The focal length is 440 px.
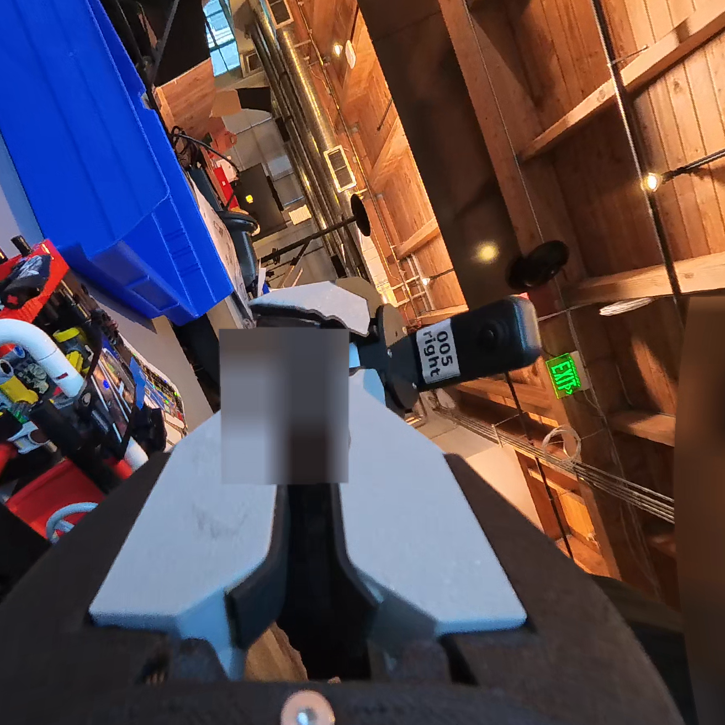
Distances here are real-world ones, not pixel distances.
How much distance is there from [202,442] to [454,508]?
54 mm

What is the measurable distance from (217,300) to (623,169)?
12.613 feet

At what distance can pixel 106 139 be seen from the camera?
12.67 inches

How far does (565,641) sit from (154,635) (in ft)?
0.187

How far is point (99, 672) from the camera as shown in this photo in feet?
0.163

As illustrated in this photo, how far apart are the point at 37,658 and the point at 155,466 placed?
0.128ft

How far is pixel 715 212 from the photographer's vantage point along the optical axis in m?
3.114

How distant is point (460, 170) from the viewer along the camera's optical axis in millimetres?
4171

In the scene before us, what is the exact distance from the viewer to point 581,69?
142.26 inches

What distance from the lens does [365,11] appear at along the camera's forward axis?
3.997 m

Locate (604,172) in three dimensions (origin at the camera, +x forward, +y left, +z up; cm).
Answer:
(372.4, -174.0, 135.7)

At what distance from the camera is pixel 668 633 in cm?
30.9

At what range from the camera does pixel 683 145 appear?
10.271 ft

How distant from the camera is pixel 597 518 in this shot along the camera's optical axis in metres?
4.650

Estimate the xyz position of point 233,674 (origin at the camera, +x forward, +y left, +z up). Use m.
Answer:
(0.074, 0.024, -0.058)

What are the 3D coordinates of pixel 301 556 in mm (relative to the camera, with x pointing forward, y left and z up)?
(376, 57, -176)
